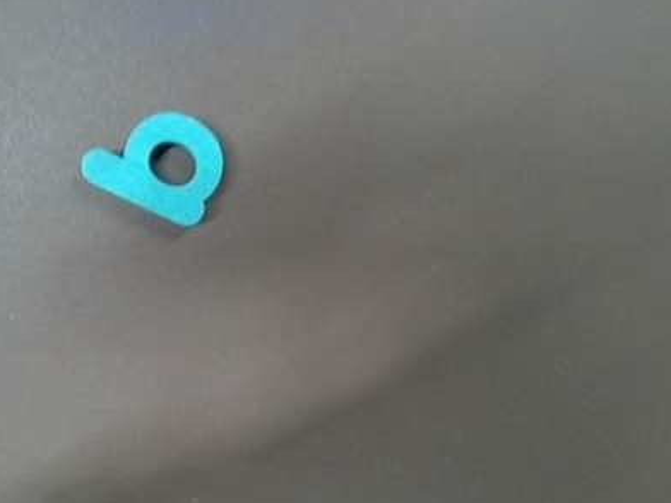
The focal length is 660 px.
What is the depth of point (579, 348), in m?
0.185
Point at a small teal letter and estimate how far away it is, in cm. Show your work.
Position in the image: (127, 175)
Opposite edges: (135, 204), (177, 114)
Apparent size = sqrt((177 - 135)^2 + (204 - 114)^2) = 99 px
Actual size: about 2.4 cm
Distance = focal length * actual size / apparent size = 660 * 2.4 / 99 = 16.0 cm
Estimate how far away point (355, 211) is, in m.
0.173
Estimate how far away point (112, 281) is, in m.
0.173
